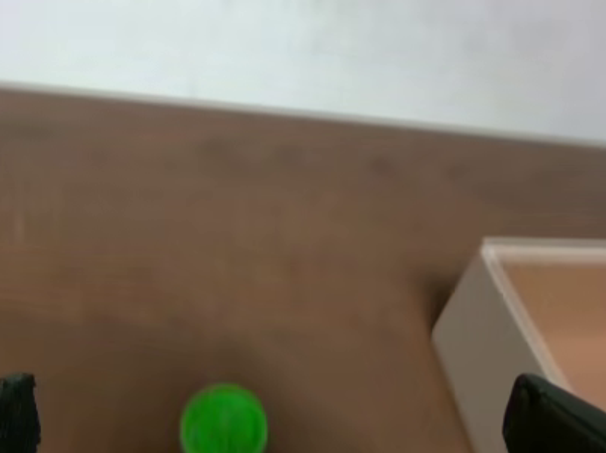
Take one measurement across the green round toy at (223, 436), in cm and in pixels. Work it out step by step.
True span ≈ 5.1 cm
Edge pixels: (180, 436), (266, 436)
Span in pixels = 266 - 180 = 86 px
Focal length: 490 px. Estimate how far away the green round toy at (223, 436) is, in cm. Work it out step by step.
Distance = focal length * true span / span in pixels = 490 * 5.1 / 86 = 29.1 cm
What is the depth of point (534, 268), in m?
0.337
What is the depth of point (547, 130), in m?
0.658
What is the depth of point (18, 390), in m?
0.090
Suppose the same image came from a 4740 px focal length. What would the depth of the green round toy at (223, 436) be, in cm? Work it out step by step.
Distance = focal length * true span / span in pixels = 4740 * 5.1 / 86 = 281.1 cm
